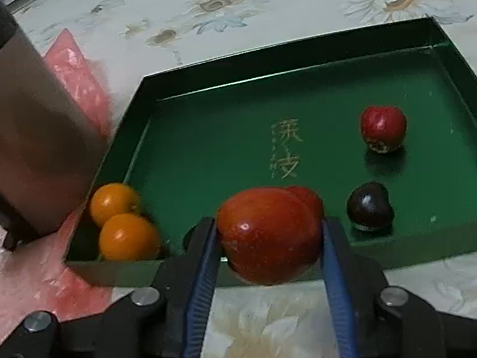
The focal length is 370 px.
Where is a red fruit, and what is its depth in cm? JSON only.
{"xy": [270, 233], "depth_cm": 10.4}
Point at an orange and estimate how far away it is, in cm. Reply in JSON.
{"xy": [128, 238], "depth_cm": 21.0}
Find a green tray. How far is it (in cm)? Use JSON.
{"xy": [207, 131], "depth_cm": 32.0}
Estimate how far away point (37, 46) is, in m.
0.720
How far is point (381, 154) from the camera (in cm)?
25.0
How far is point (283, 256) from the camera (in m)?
0.104
